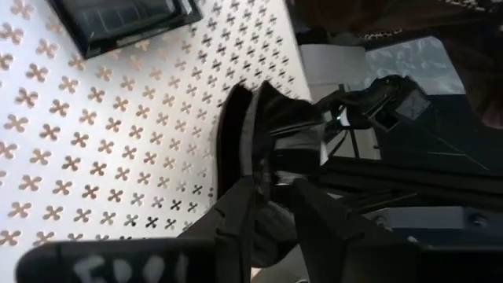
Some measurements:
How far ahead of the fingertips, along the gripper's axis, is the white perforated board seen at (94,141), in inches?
0.6 inches more.

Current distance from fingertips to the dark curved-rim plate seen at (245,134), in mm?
The fingertips are 37 millimeters from the dark curved-rim plate seen at (245,134).

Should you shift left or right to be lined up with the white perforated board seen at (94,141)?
Left for the white perforated board seen at (94,141).

